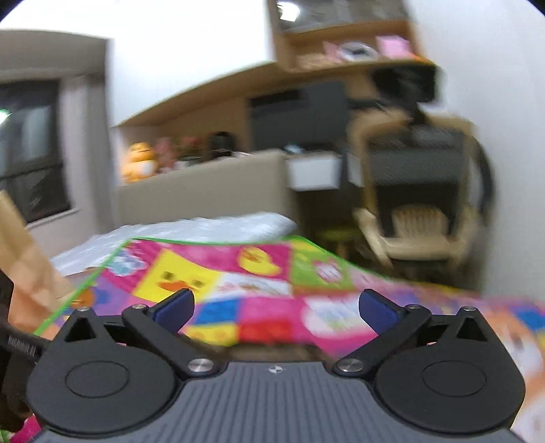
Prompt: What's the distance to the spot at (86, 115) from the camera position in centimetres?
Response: 204 cm.

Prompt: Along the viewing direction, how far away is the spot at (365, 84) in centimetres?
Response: 145 cm.

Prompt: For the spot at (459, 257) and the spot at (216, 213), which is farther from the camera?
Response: The spot at (216, 213).

